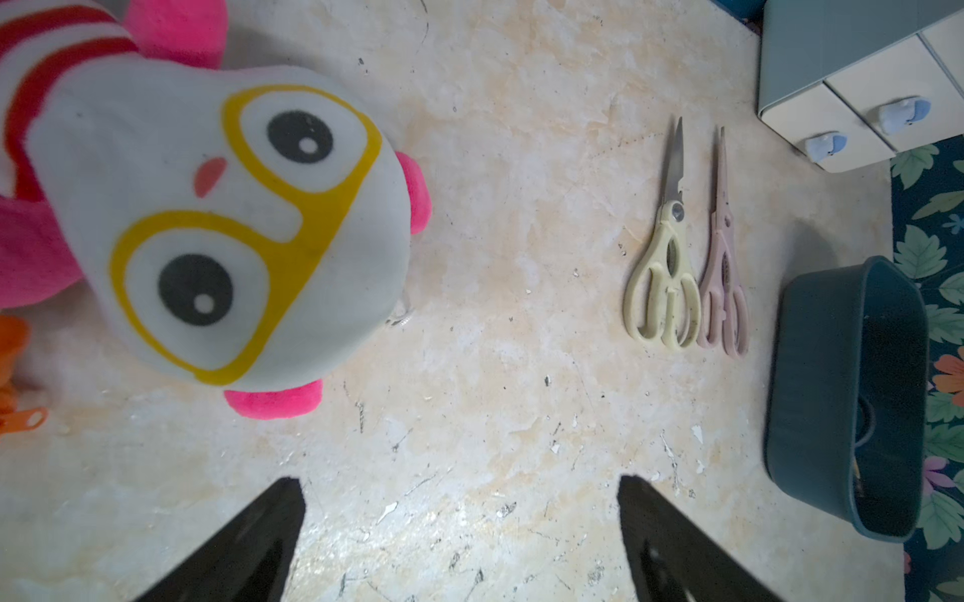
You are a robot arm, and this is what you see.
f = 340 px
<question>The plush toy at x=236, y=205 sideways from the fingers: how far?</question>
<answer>Close to 69 millimetres to the left.</answer>
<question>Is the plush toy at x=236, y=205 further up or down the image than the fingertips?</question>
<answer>The plush toy at x=236, y=205 is further up in the image.</answer>
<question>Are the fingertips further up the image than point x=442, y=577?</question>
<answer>Yes.</answer>
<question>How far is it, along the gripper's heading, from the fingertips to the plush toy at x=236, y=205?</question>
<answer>I'd say 40 millimetres.</answer>
